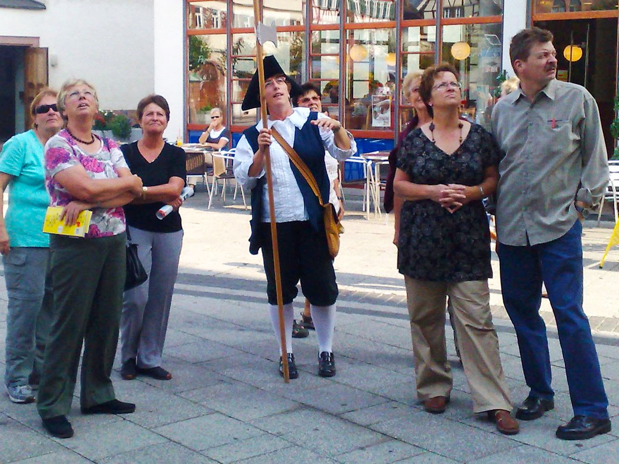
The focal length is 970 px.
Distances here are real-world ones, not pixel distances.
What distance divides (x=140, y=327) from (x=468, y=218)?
2.19m

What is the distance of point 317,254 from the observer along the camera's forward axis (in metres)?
5.92

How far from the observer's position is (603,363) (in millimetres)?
6121

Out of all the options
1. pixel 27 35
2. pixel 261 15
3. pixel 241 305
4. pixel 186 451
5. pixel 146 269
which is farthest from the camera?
pixel 27 35

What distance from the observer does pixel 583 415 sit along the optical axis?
4762 mm

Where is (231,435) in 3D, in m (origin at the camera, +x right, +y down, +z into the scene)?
(-0.39, 1.01, 4.80)

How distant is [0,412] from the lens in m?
5.22

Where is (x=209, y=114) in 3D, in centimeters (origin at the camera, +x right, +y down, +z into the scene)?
(-188, -220, 1817)

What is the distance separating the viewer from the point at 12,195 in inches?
215

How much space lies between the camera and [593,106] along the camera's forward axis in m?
4.82

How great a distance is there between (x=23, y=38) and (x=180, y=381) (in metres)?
21.5

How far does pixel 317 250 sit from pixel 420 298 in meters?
0.94

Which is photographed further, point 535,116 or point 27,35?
point 27,35

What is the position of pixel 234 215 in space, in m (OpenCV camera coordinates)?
(-1.10, -0.24, 14.22)

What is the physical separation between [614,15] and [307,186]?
8.52 m

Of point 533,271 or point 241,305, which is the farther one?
point 241,305

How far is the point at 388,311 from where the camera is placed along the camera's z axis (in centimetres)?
782

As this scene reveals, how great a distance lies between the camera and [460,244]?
5004mm

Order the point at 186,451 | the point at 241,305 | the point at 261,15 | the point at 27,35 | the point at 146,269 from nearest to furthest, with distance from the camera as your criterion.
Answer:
the point at 186,451 → the point at 146,269 → the point at 241,305 → the point at 261,15 → the point at 27,35

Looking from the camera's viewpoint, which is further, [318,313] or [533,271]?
[318,313]

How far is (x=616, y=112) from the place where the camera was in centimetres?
1301

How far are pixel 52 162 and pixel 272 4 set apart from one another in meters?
12.4

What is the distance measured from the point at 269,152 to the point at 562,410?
223 centimetres
